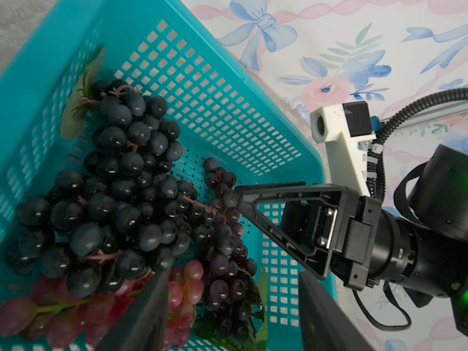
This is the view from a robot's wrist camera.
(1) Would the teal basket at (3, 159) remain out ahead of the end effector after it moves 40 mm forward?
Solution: No.
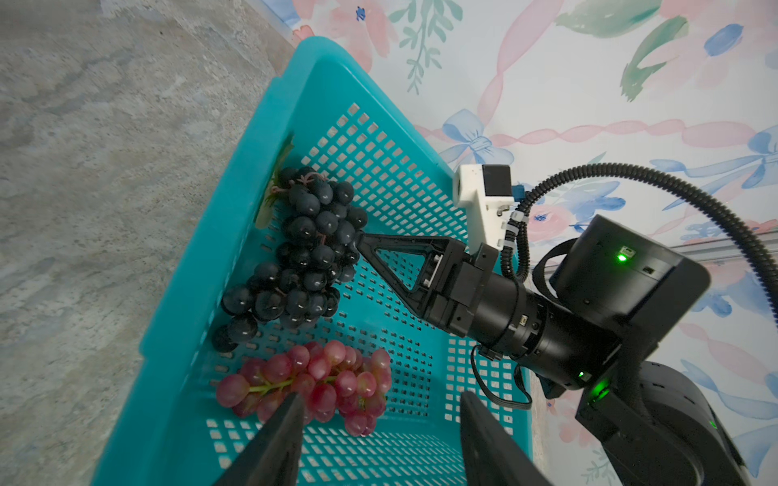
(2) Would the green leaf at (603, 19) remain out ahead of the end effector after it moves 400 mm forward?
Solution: No.
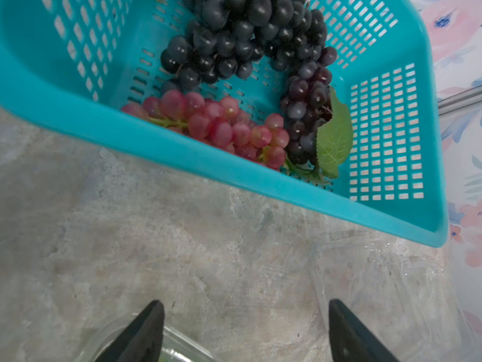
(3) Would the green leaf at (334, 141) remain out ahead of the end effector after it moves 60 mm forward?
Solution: Yes.
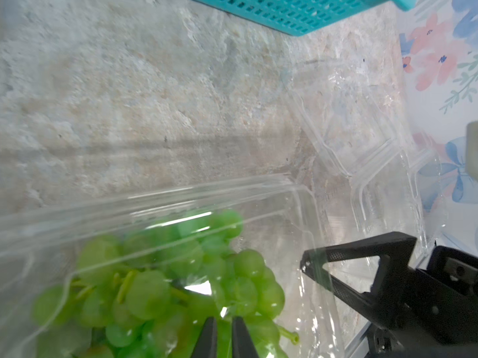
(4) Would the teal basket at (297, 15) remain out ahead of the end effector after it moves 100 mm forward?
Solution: Yes.
